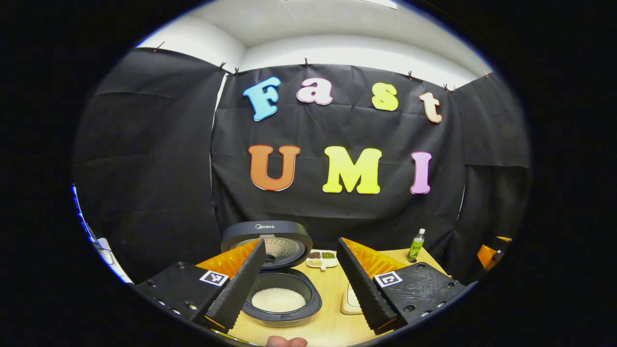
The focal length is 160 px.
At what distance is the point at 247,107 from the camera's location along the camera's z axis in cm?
87.7

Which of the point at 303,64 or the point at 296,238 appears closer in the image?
the point at 296,238

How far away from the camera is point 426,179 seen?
718mm

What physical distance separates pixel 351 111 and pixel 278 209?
78.9 cm

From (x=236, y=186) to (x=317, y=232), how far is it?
594 mm

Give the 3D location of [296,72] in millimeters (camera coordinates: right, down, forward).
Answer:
(-76, -788, 818)

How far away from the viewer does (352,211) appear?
0.84 m

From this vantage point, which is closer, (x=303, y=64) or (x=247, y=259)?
(x=247, y=259)

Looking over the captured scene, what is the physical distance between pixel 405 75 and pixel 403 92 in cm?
20.3

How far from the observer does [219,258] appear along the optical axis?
0.09 metres

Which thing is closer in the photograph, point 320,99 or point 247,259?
point 247,259

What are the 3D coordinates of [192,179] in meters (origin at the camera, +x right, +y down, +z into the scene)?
(-0.682, 0.026, 0.725)

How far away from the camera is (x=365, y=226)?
81.9cm

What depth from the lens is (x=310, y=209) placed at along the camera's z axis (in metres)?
0.87

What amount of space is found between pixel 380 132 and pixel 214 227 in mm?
1269

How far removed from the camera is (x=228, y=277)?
0.06 metres

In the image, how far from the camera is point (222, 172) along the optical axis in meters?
0.89

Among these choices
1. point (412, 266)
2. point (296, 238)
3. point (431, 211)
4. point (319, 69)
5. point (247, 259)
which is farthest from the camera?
point (319, 69)

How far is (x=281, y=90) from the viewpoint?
0.84 meters

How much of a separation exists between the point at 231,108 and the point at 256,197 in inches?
28.18

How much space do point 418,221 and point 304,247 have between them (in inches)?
30.54

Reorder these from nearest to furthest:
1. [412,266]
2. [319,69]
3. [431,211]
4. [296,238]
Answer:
[412,266] < [296,238] < [431,211] < [319,69]

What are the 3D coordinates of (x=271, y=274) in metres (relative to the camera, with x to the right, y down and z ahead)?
(-0.097, 0.301, 0.322)
